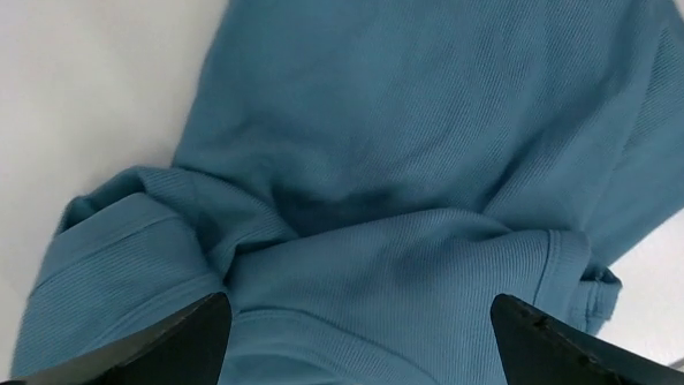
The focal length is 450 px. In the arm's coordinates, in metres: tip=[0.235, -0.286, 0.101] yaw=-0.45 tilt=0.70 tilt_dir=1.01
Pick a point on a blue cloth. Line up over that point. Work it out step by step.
Blue cloth: pixel (412, 145)
Going straight down, the gripper lands at: (352, 270)
Error right in the picture ≈ 0.031 m
Error up in the picture ≈ 0.058 m
Picture right, in the arm's axes = (cos(yaw), sin(yaw)) = (cos(-0.45), sin(-0.45)) = (0.900, -0.435)
Picture up, in the arm's axes = (-sin(yaw), cos(yaw)) = (0.435, 0.900)
Move = error right · picture right + error up · picture up = 0.031 · (0.900, -0.435) + 0.058 · (0.435, 0.900) = (0.053, 0.039) m
Target = tip + move = (0.235, -0.286) + (0.053, 0.039) = (0.288, -0.247) m
Length of the move = √(0.053² + 0.039²) = 0.066 m
Lined up to begin with (within 0.02 m)? 0.066 ≥ 0.02, so no
